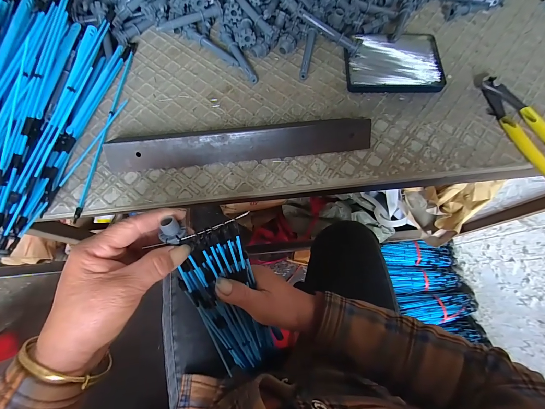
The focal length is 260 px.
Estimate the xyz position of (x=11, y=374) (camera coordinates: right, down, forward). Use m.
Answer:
(-0.176, 0.115, 0.175)

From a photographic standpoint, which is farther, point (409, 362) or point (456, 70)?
point (456, 70)

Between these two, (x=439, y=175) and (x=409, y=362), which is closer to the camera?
(x=409, y=362)

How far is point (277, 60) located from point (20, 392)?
42.5cm

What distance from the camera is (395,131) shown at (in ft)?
1.109

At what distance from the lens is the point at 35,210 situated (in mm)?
283

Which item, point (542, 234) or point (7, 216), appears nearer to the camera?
point (7, 216)

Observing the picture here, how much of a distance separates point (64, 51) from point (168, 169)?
0.189 m

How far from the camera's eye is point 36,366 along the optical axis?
17.8 cm

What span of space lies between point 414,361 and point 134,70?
0.489 m

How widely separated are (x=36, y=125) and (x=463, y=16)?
596mm

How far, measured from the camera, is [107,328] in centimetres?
18.9

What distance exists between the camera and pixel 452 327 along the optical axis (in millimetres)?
888

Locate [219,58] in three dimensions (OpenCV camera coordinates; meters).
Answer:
(-0.076, -0.208, 0.370)

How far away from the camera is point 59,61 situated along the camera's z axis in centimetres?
31.0

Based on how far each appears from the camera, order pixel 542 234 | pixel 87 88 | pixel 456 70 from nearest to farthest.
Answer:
pixel 87 88, pixel 456 70, pixel 542 234

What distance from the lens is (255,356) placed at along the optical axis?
33.4 cm

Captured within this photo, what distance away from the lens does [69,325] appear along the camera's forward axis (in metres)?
0.178

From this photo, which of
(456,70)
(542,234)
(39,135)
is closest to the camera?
(39,135)

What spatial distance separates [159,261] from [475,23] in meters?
0.543

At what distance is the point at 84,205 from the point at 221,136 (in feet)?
0.586

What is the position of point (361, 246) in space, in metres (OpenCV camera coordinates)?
(0.177, 0.083, 0.518)

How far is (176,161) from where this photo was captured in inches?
12.43
